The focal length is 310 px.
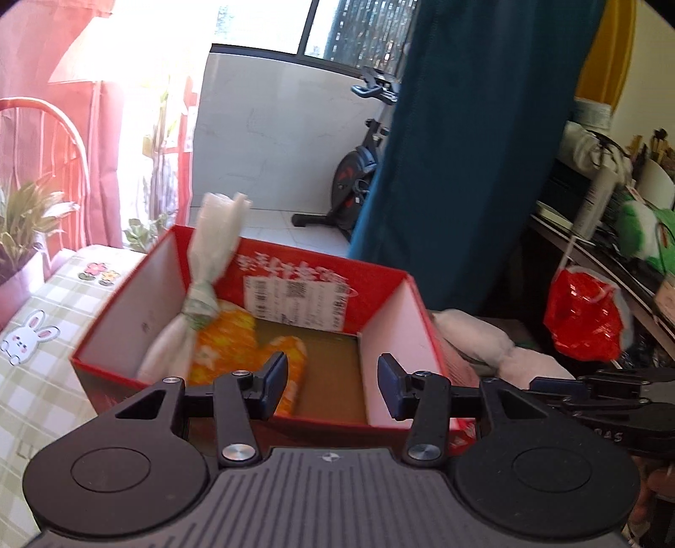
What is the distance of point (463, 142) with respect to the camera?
0.42m

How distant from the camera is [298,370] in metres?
0.36

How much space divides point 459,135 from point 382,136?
126.8 cm

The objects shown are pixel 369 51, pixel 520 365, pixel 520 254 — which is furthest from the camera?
pixel 369 51

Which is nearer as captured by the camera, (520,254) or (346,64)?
(520,254)

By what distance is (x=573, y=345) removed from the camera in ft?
1.26

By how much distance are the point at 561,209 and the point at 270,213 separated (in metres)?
1.81

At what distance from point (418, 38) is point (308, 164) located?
1.76 metres

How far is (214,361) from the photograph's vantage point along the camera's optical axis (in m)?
0.34

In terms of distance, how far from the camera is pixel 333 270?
39.5cm

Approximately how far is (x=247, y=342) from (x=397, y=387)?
0.30 meters

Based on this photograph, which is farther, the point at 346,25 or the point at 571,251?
the point at 346,25

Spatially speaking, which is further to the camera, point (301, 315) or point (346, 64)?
point (346, 64)

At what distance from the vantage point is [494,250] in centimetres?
52.2

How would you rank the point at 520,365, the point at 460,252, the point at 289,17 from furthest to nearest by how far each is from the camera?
the point at 289,17
the point at 460,252
the point at 520,365

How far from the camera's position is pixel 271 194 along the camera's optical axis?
6.757 feet

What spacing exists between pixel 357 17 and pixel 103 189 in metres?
2.09

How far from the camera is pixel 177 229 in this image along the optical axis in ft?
1.17

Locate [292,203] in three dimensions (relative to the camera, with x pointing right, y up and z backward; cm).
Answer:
(-28.6, 57.3, -214.4)

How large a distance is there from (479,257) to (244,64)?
1811mm

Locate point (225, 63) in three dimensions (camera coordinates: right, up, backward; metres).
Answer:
(-0.648, 1.344, -1.465)

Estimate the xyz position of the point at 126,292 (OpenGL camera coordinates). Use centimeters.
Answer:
(-19.8, -0.7, -25.5)

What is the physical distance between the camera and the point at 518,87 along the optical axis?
34.3 cm
